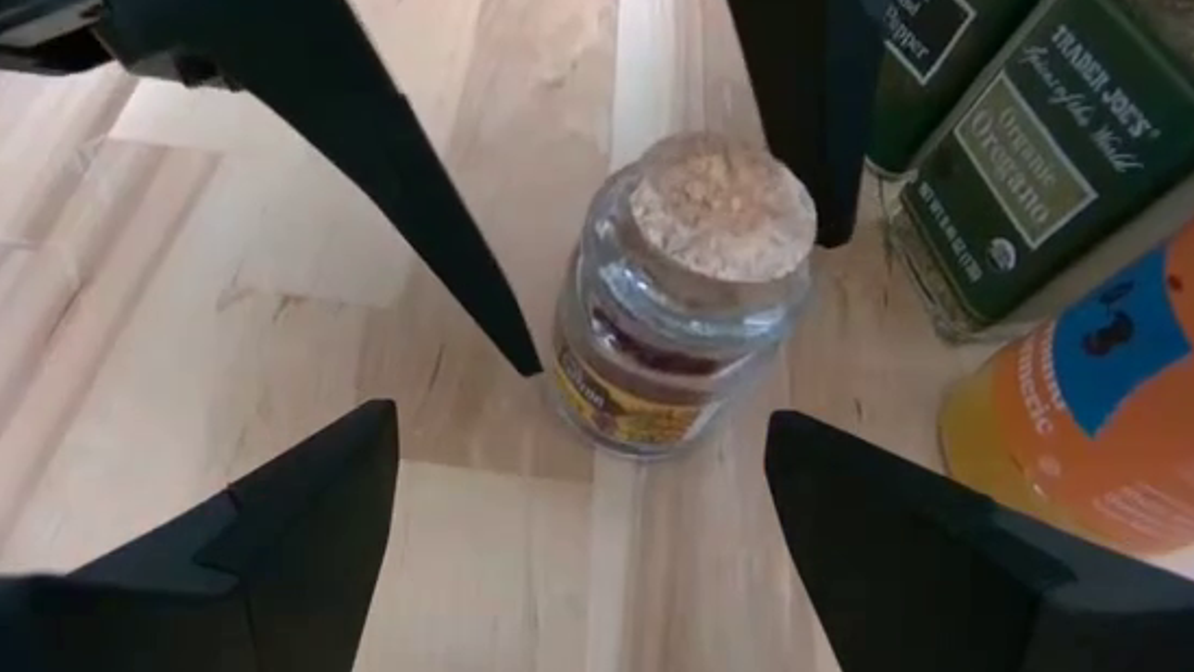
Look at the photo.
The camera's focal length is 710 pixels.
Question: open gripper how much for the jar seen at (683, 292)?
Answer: 3.7 centimetres

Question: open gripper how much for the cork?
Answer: 2.8 centimetres

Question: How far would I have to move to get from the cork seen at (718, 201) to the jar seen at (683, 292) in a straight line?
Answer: 1.6 centimetres

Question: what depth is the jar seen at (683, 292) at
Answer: 10.6 centimetres

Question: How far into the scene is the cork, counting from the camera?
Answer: 10.9 centimetres

